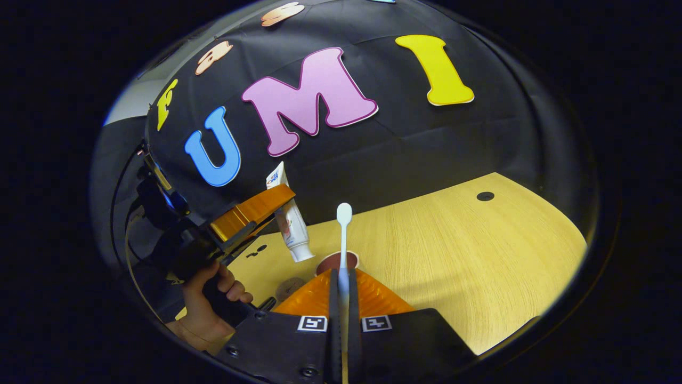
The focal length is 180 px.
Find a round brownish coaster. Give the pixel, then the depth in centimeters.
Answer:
(290, 288), 34.5 centimeters

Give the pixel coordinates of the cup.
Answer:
(331,263)

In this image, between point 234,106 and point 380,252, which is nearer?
point 380,252

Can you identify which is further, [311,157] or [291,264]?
[311,157]

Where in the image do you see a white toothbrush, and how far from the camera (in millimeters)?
[344,224], 161 millimeters

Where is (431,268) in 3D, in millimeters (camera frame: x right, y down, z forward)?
(158, 142, 247)

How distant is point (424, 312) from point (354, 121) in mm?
480

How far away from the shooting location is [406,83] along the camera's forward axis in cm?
34.5

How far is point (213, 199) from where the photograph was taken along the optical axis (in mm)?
660

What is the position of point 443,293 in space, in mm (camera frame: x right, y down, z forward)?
(153, 164, 184)

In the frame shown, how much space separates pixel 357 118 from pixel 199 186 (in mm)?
806

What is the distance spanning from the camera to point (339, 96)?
40.0 centimetres

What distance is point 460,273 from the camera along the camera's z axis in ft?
0.654

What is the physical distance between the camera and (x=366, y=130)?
0.441 m

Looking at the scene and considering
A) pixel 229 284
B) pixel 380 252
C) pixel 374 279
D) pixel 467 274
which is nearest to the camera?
pixel 374 279

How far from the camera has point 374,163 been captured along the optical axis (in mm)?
491

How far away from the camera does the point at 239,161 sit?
54.3cm

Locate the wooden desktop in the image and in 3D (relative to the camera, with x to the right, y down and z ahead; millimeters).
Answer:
[453,250], at (208, 113, 254)

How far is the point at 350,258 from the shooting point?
10.16 inches

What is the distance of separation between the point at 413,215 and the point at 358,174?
0.214m
